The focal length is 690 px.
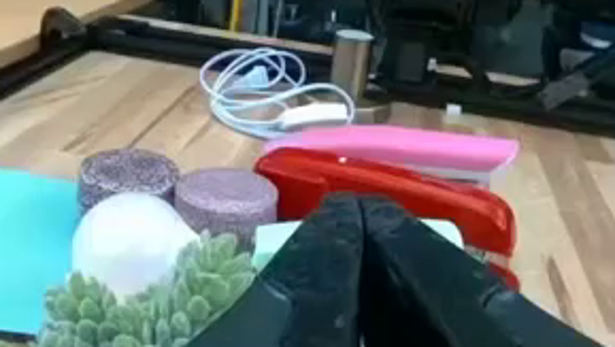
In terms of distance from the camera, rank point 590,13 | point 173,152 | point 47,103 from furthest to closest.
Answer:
point 590,13 → point 47,103 → point 173,152

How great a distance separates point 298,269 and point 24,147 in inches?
19.74

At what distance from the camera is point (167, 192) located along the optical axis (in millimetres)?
410

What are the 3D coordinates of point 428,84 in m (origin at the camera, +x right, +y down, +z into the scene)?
(0.131, -0.098, 0.749)

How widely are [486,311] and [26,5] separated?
0.941m

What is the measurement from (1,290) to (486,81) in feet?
1.914

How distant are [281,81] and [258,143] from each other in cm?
17.4

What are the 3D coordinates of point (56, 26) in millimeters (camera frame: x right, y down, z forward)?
(-286, -167, 759)

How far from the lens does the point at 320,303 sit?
71 mm

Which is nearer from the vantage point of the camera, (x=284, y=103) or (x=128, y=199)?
(x=128, y=199)

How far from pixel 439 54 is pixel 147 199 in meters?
0.496

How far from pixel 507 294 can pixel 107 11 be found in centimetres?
96.0

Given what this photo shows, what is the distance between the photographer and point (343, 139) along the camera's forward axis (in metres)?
0.464

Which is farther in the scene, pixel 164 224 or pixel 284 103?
pixel 284 103

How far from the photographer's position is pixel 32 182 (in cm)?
45.0

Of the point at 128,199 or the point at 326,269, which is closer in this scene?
the point at 326,269

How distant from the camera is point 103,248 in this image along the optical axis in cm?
32.6

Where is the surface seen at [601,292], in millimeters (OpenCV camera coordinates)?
(187, 75, 457)

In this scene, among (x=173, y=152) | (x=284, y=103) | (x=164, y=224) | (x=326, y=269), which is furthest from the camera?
(x=284, y=103)

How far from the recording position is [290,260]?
8.1 cm

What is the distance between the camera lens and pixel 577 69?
732 millimetres

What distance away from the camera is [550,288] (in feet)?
1.485

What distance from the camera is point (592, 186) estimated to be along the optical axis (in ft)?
2.001
